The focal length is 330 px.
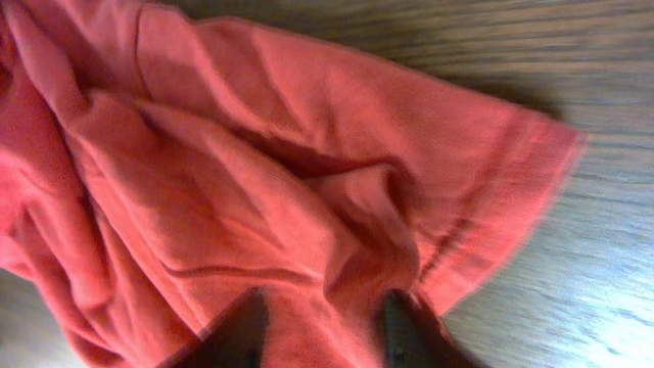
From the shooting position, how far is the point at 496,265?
0.104 metres

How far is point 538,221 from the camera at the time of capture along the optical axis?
0.319ft

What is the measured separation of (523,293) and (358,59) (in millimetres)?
91

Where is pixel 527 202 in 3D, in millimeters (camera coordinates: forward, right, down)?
(94, 58, 6)

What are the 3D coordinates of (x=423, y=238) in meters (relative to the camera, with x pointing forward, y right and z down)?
(0.109, 0.033, 0.018)

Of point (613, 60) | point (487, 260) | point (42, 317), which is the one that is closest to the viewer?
point (613, 60)

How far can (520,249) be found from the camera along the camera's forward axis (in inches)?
4.02

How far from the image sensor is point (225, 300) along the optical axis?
0.145m

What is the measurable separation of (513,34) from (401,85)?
0.031 m

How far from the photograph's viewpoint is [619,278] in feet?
0.305

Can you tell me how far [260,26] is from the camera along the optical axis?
0.116 metres

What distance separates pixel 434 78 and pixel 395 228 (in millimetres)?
47

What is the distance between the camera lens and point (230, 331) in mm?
66

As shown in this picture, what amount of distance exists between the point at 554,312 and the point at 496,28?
8.8cm

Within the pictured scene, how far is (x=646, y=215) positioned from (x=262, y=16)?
0.421 ft

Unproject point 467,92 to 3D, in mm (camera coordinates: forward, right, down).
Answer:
(92, 40, -25)

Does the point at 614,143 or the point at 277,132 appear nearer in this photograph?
the point at 614,143

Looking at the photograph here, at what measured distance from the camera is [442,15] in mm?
92

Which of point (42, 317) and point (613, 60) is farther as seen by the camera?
point (42, 317)

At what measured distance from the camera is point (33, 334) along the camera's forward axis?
330 millimetres

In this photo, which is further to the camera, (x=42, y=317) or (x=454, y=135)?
(x=42, y=317)

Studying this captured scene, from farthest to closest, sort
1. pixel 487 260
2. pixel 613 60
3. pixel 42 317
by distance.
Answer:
pixel 42 317, pixel 487 260, pixel 613 60

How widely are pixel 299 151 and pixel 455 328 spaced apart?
0.282 feet
